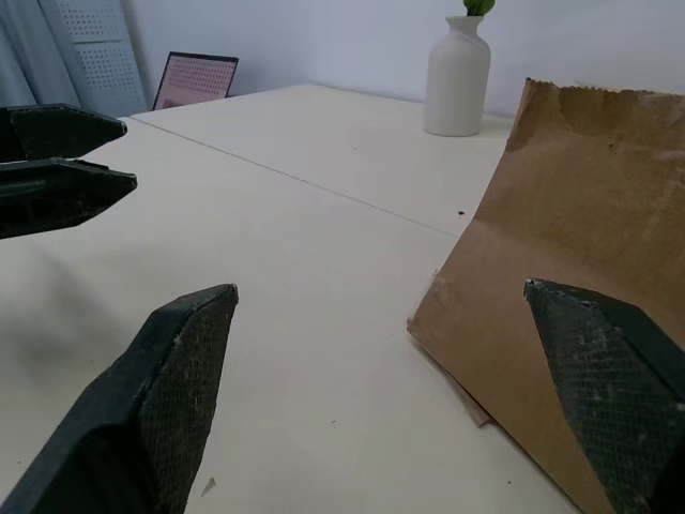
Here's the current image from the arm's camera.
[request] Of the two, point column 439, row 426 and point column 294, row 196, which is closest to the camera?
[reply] point column 439, row 426
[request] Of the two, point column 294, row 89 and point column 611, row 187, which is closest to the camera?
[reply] point column 611, row 187
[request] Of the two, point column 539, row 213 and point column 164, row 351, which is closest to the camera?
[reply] point column 164, row 351
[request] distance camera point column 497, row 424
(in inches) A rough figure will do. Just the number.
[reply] 7
